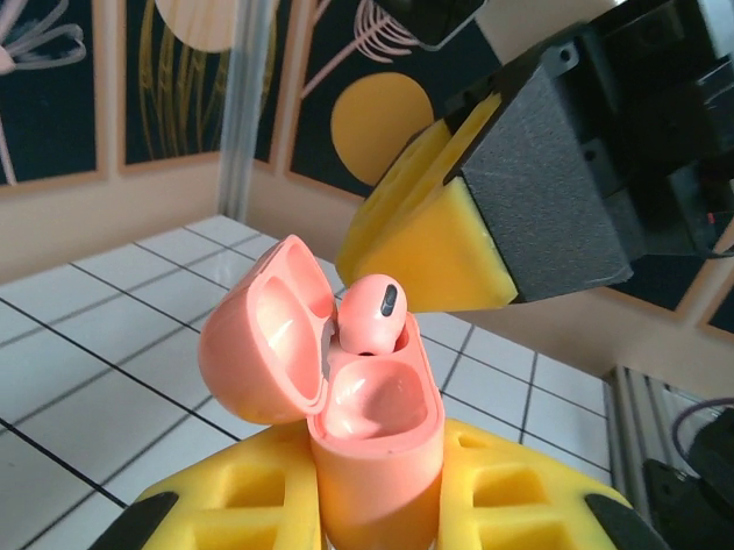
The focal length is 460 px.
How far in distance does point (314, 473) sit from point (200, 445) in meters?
0.39

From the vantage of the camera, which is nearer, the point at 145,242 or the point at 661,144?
the point at 661,144

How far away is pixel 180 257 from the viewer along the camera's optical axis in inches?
26.89

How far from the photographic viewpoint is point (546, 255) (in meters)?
0.11

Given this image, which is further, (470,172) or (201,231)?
(201,231)

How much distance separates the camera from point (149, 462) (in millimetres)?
379

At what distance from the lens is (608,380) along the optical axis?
70.9 centimetres

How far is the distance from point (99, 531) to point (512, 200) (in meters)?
0.37

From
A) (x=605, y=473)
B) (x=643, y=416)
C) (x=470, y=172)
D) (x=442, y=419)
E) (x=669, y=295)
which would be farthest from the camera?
(x=669, y=295)

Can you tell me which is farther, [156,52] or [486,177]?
[156,52]

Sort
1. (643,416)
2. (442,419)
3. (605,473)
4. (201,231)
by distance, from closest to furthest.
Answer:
1. (442,419)
2. (605,473)
3. (643,416)
4. (201,231)

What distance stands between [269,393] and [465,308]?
0.219ft

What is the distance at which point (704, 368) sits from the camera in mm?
671

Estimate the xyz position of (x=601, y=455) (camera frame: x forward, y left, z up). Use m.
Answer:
(0.521, -0.269, -0.206)

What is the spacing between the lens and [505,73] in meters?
0.13

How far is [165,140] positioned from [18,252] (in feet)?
0.85

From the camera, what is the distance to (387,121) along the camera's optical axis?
29.00 inches

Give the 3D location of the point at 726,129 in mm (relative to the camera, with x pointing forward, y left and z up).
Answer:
(106, -84, 34)

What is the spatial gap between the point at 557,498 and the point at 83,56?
657 mm

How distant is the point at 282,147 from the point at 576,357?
614 millimetres

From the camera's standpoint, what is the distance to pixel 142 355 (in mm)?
485

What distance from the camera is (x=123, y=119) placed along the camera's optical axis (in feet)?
2.02

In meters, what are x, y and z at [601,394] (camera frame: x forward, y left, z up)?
(0.632, -0.325, -0.166)
